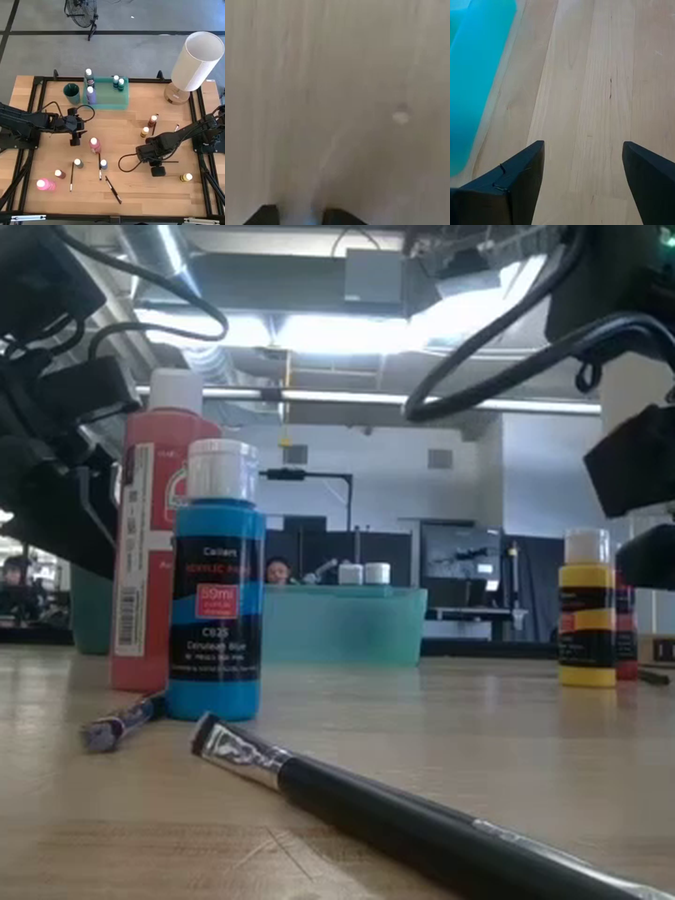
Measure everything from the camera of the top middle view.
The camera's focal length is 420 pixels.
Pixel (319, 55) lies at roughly 9.9 cm from the camera.
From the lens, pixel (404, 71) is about 9.9 cm away.
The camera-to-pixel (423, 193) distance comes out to 10.4 cm.
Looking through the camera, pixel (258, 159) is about 10.3 cm away.
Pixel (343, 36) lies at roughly 9.8 cm from the camera.
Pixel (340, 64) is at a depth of 9.9 cm.
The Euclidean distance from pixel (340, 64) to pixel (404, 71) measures 1.4 cm.
